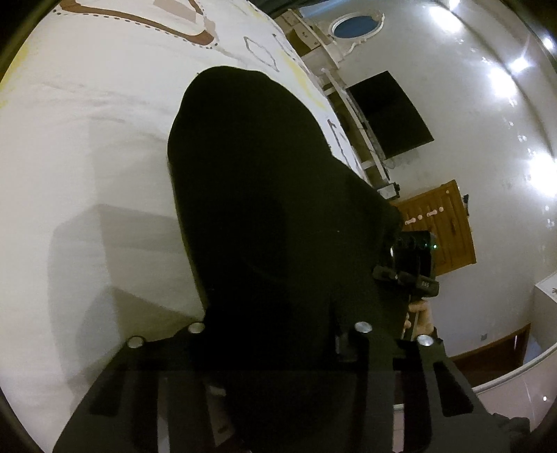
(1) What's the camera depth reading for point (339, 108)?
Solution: Somewhere near 1.71 m.
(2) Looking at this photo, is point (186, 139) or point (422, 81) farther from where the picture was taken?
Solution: That would be point (422, 81).
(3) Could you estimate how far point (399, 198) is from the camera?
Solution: Somewhere near 1.69 m.
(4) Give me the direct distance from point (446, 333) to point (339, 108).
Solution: Around 2.37 m, point to point.
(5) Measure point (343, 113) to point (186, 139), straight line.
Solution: About 2.03 m apart.
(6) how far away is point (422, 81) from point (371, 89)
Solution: Estimated: 0.62 m.
